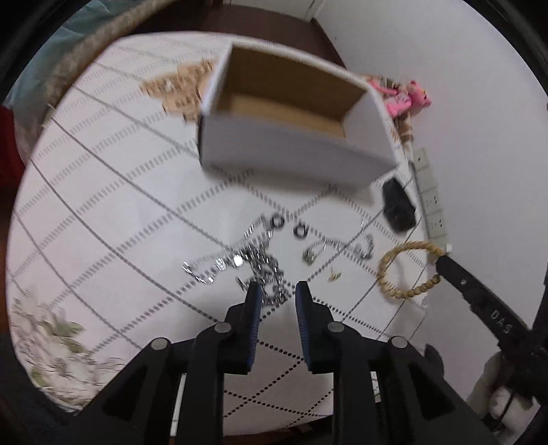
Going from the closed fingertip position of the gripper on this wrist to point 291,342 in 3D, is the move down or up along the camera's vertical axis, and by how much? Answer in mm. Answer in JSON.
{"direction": "down", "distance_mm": 57}

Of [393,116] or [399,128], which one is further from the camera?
[399,128]

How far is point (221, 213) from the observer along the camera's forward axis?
0.166 m

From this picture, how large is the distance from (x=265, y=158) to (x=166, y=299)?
0.135 meters

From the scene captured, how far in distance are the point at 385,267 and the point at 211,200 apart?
0.195 meters

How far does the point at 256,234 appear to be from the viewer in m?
0.172

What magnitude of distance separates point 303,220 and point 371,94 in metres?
0.169

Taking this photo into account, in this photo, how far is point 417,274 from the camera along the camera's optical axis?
0.235 meters

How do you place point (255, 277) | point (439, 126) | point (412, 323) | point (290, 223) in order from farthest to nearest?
point (439, 126), point (412, 323), point (290, 223), point (255, 277)

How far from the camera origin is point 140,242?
0.138 meters

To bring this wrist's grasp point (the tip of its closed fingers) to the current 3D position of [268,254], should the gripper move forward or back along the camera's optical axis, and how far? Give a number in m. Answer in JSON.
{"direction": "forward", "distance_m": 0.041}

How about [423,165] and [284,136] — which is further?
[423,165]

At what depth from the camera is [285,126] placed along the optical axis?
124 millimetres

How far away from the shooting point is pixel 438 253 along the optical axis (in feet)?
0.508

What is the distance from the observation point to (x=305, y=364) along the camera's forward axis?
0.158 metres

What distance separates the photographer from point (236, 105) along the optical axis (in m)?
0.195

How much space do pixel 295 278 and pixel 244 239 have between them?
54 millimetres

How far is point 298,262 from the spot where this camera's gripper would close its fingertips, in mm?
53

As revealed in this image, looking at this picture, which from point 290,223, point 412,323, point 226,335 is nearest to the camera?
point 226,335

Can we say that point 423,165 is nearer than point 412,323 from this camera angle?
No

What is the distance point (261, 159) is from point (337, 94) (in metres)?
0.144

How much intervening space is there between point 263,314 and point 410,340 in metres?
0.208

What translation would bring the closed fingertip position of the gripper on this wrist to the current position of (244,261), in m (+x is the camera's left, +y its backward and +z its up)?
(0.025, -0.033, 0.012)

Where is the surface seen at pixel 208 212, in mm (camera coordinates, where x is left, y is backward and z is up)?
(54, -162, 16)

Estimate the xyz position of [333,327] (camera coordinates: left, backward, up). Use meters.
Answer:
(-0.023, -0.075, -0.037)

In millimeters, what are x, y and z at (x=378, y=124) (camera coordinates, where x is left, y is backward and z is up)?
(-107, -179, 113)

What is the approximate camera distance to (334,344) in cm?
6.8
